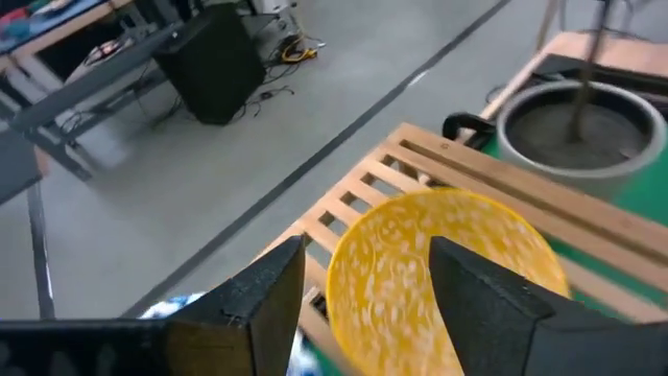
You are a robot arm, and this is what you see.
The camera sees the surface at (123, 280) at a depth of 1.67 metres.
The camera is separated from the surface at (81, 186) by 2.30 metres.
The distance from the camera to the surface at (103, 153) comes out to 2.49 metres.
From the look of it, the surface at (213, 159) is 2.10 metres from the camera.
Measured from the camera, the farther of the surface at (611, 282) and the surface at (410, 17) is the surface at (410, 17).
